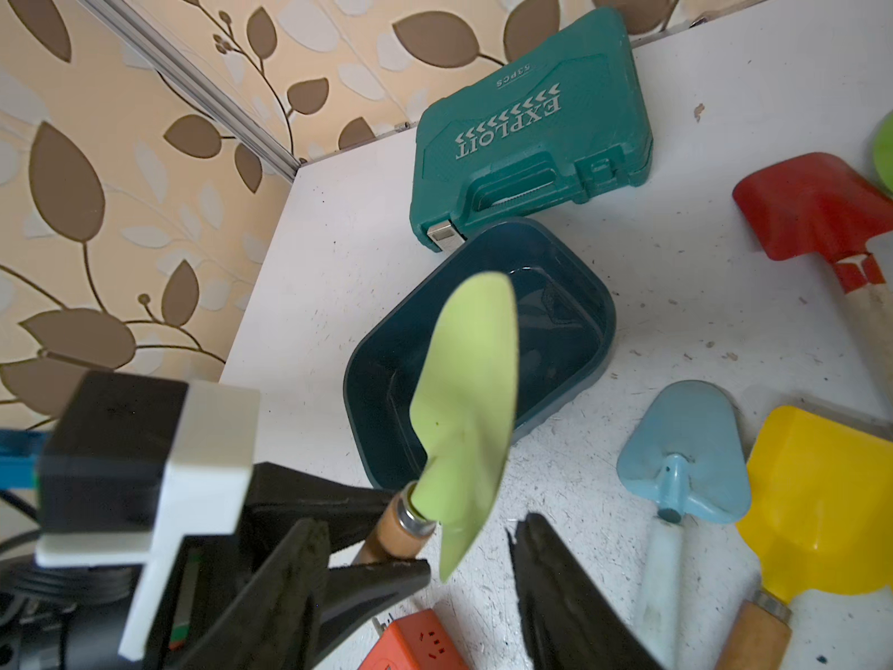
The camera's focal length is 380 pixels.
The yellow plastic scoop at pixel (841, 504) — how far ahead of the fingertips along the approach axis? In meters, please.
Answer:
about 0.083 m
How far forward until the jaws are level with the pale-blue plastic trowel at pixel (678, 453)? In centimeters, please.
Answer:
about 12.6 cm
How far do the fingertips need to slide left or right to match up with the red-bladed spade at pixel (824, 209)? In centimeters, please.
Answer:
right by 26.9 cm
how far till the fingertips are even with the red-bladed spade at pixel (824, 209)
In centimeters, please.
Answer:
about 19.1 cm
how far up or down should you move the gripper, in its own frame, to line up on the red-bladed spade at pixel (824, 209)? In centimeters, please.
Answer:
up by 4.3 cm
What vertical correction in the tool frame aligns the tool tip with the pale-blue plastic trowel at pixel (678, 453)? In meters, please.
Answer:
down by 0.093 m
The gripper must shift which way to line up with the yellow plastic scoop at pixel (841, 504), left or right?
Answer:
right
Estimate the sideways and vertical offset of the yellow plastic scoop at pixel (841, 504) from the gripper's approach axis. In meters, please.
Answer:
right by 0.236 m, down by 0.086 m
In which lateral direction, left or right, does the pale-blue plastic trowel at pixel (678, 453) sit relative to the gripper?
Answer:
right
